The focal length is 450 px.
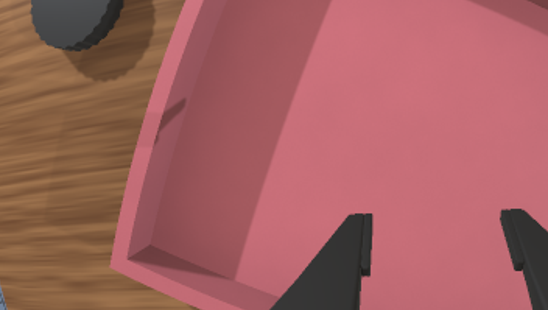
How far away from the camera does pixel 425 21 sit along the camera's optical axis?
6.90 inches

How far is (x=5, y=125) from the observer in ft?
0.74

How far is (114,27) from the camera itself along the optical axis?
0.21m

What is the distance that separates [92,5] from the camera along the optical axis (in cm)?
19.4

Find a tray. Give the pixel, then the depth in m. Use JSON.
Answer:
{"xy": [410, 122], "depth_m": 0.180}

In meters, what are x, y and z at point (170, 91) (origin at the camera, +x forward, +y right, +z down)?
(0.175, -0.041, -0.024)

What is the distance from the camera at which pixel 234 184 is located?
19.7 cm

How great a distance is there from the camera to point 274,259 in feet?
0.64

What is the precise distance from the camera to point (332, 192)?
189mm

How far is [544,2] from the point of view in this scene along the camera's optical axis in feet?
0.52
